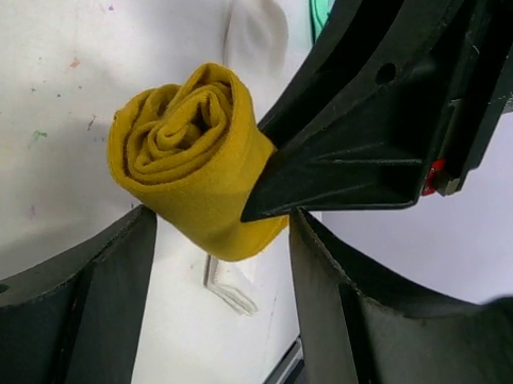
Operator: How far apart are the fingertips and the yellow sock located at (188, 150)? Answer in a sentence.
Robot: The yellow sock located at (188, 150) sits 3.7 cm from the gripper's fingertips.
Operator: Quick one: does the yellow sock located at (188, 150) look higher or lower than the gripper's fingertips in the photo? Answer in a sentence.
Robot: In the photo, the yellow sock located at (188, 150) appears higher than the gripper's fingertips.
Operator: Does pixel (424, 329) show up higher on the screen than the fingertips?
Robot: No.
